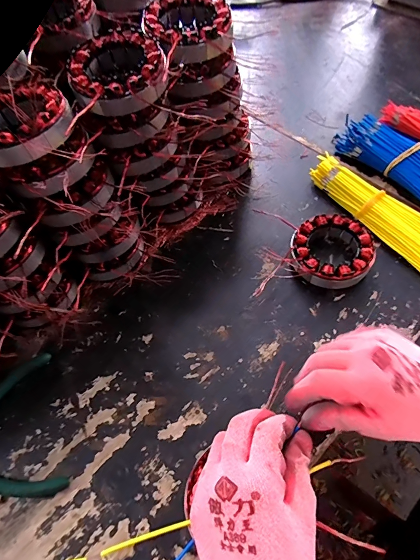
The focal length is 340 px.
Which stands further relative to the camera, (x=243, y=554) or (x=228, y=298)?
(x=228, y=298)

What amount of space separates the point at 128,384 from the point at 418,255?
344mm

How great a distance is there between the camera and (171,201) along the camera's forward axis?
41.7 centimetres

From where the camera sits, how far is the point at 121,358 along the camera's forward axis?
0.354 m

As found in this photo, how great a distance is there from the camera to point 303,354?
1.103ft

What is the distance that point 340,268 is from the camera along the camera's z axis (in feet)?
1.163

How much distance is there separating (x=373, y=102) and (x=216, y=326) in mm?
440

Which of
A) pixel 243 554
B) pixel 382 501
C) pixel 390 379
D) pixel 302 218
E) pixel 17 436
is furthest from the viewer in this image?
pixel 382 501

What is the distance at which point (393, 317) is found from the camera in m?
0.349

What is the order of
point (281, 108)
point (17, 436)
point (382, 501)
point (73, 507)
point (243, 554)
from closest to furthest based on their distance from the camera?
point (243, 554)
point (73, 507)
point (17, 436)
point (281, 108)
point (382, 501)

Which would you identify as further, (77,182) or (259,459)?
(77,182)

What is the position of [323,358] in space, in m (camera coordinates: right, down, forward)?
(0.089, 0.061, 0.263)

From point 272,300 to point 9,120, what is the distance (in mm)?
309

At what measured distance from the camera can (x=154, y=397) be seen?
12.97 inches

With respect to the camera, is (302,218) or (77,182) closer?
(77,182)

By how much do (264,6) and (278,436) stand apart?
0.864 meters

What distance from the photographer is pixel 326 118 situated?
1.710ft

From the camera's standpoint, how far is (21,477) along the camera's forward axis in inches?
11.82

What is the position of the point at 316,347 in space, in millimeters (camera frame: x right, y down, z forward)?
(108, 68, 341)

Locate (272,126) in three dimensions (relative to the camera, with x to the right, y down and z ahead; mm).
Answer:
(95, -234, 513)

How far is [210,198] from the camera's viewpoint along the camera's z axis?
1.483 ft

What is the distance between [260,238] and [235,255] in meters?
0.041

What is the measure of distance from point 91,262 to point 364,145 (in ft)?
1.247
